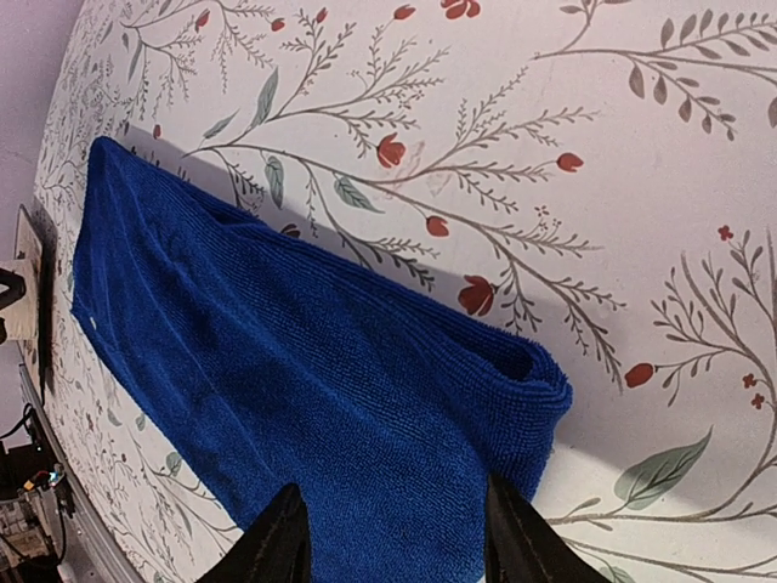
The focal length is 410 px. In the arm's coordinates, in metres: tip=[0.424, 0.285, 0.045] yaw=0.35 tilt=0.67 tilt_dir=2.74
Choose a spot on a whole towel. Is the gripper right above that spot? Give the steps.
Whole towel: pixel (282, 363)
Spot straight below the gripper: (440, 462)
Offset right in the image: about -0.062 m
Offset up in the image: about 0.026 m
Image right, in the arm's axes = (cos(yaw), sin(yaw)) = (cos(0.35), sin(0.35)) = (0.939, 0.343)
Image up, in the arm's axes = (-sin(yaw), cos(yaw)) = (-0.343, 0.939)
Move = offset right * image right + offset up * image up = -0.062 * (0.939, 0.343) + 0.026 * (-0.343, 0.939) = (-0.067, 0.003) m
New position = tip + move = (0.424, 0.285) + (-0.067, 0.003) = (0.357, 0.288) m
Length of the move = sqrt((-0.067)^2 + 0.003^2) = 0.067 m
Lined up (within 0.02 m)? 0.067 >= 0.02, so no
